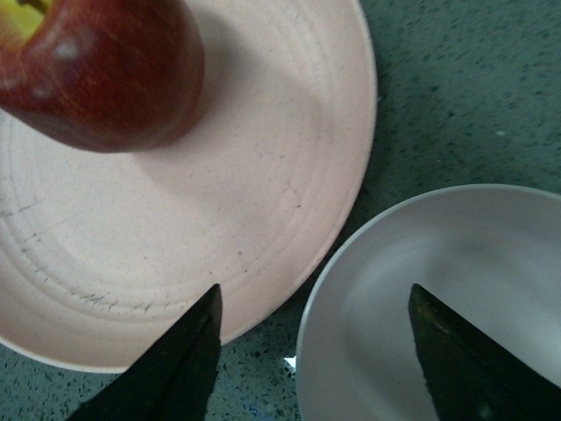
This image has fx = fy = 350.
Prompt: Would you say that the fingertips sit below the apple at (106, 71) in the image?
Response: yes

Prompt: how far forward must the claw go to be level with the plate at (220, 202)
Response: 7.4 cm

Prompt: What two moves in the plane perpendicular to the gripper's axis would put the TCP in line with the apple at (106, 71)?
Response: left: 6.4 cm, then up: 5.4 cm

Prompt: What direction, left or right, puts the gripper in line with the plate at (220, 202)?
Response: left

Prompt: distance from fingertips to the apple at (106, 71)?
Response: 9.4 cm

